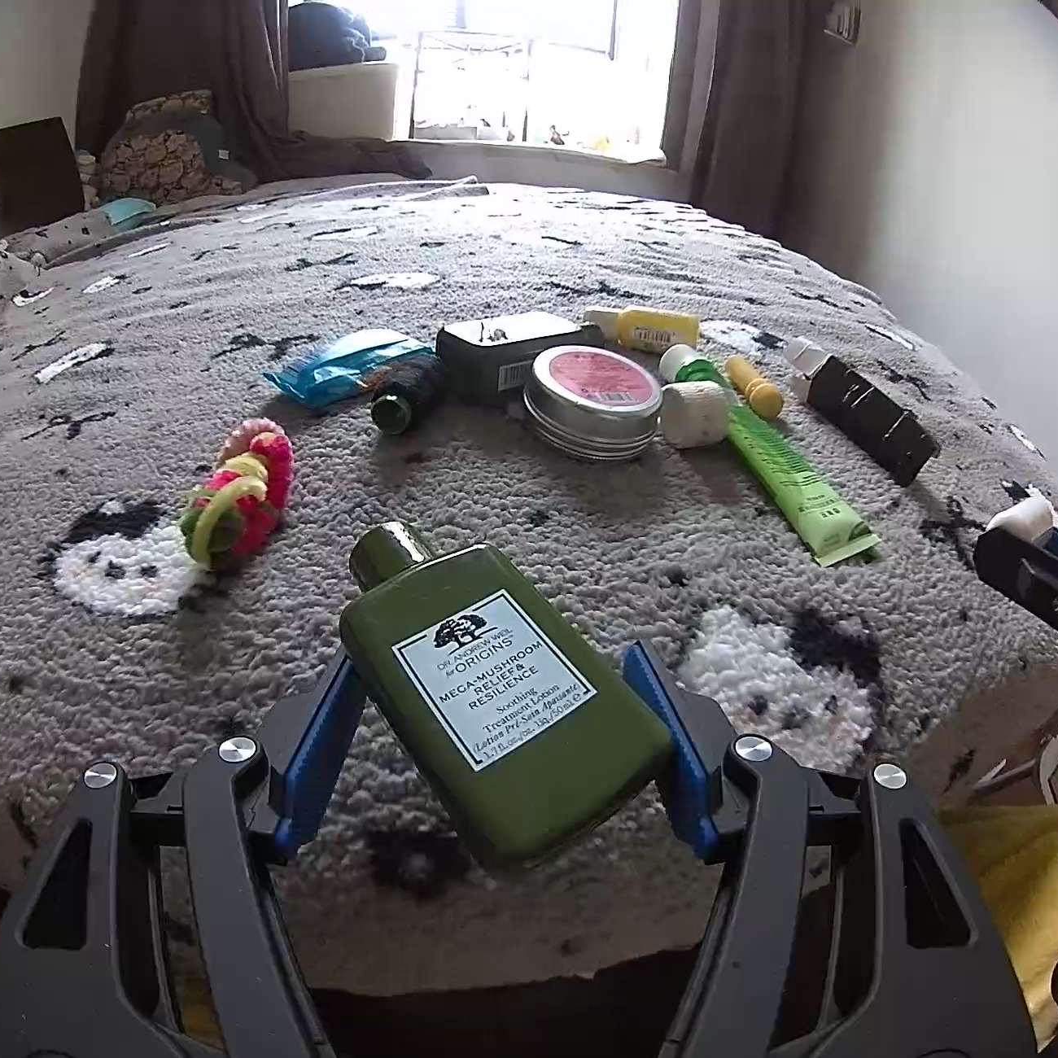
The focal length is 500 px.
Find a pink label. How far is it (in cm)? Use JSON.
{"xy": [596, 372], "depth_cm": 23.5}
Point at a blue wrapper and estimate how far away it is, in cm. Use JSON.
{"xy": [343, 373], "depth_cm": 24.9}
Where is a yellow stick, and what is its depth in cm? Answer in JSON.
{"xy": [755, 385], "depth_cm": 28.0}
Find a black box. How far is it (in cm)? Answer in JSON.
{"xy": [867, 408], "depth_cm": 24.8}
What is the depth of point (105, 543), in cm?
16.8
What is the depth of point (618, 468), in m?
0.225
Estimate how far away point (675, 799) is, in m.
0.079
